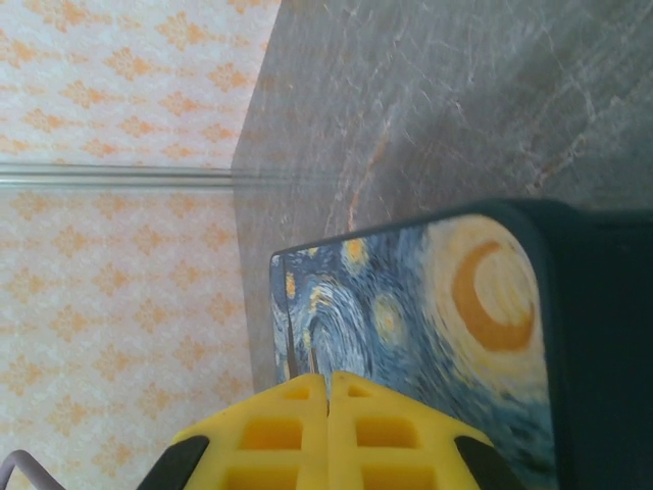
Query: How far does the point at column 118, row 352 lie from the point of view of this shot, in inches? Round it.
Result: roughly 26 in
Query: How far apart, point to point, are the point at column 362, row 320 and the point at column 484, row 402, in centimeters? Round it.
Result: roughly 5 cm
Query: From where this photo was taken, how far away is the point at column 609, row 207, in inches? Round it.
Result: roughly 5 in
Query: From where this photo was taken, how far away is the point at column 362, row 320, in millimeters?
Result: roughly 121 mm
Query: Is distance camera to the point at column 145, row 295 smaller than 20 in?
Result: no
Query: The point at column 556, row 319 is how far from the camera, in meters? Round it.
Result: roughly 0.06 m
